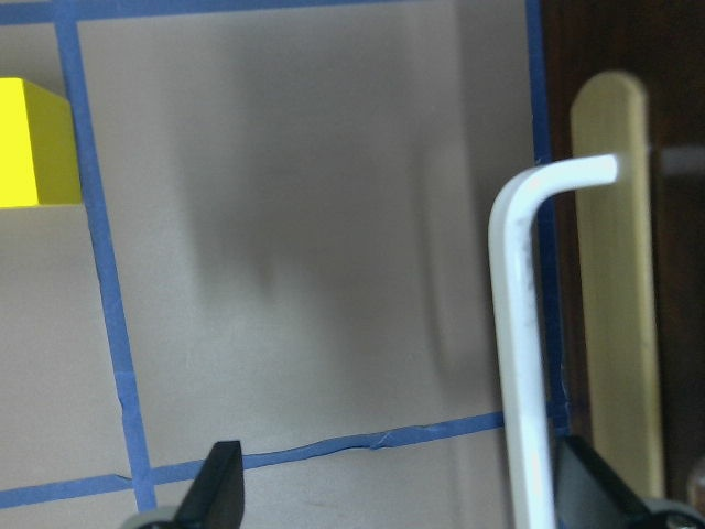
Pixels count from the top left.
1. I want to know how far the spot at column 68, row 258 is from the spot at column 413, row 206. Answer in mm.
about 181 mm
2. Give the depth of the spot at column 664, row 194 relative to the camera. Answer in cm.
about 13.7 cm
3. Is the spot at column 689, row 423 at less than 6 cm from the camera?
no
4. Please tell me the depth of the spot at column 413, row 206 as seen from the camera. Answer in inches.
about 11.1 in
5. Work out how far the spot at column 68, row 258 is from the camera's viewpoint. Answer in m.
about 0.258 m
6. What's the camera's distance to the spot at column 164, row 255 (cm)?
about 26.5 cm
